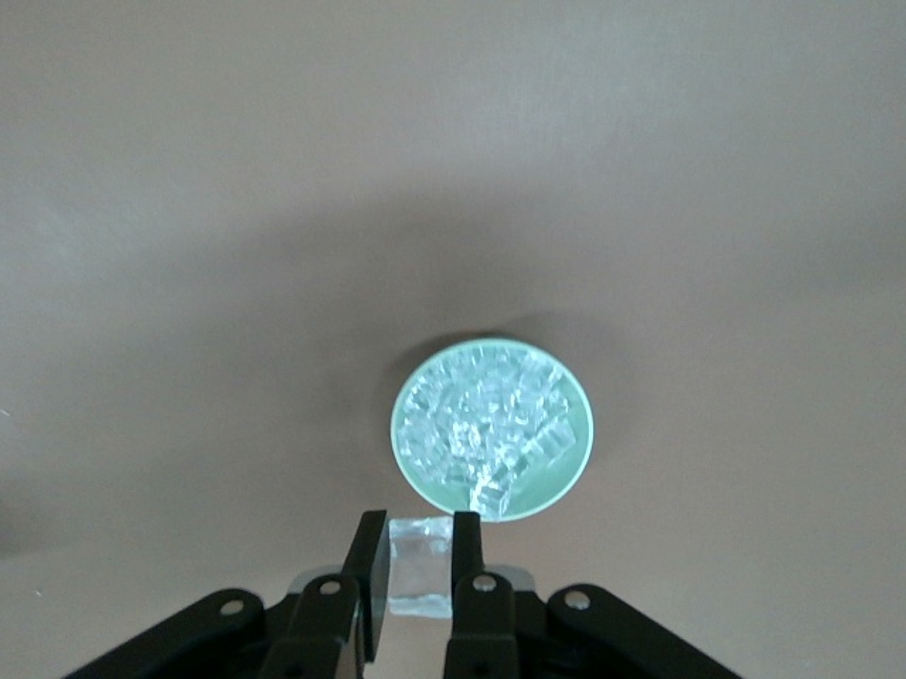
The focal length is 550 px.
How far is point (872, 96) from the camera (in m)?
0.335
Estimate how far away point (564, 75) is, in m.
0.339
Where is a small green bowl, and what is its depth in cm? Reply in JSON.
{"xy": [545, 484], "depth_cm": 38.0}
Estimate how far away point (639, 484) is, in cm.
42.9
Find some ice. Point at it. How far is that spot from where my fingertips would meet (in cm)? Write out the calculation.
Where the fingertips would meet: at (420, 541), depth ≈ 16.4 cm
Ice: at (419, 541), depth ≈ 17.3 cm
Ahead = object depth - fingertip depth = 17.3 - 16.4 = 0.9 cm
Right of the fingertips ≈ -0.1 cm
Down from the fingertips ≈ 0.3 cm
Distance = √(ahead² + right² + down²) = √(0.9² + (-0.1)² + 0.3²) = 1.0 cm
